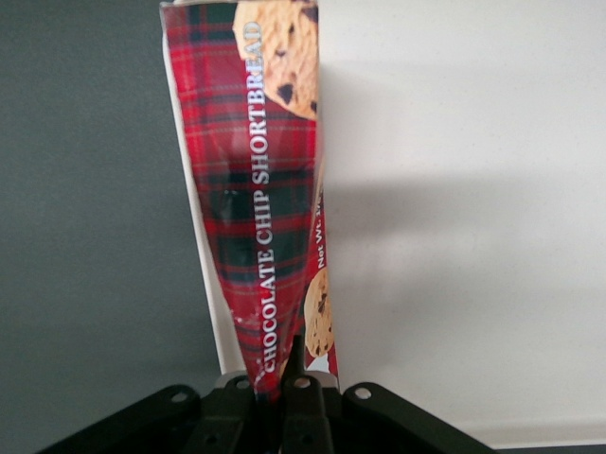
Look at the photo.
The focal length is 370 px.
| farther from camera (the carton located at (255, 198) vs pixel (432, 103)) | pixel (432, 103) |
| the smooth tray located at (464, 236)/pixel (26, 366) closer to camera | the smooth tray located at (464, 236) |
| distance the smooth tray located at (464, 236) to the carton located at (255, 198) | 14.9 cm |
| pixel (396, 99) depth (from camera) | 19.3 cm |
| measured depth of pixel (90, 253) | 22.1 cm |
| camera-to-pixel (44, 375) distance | 24.2 cm |
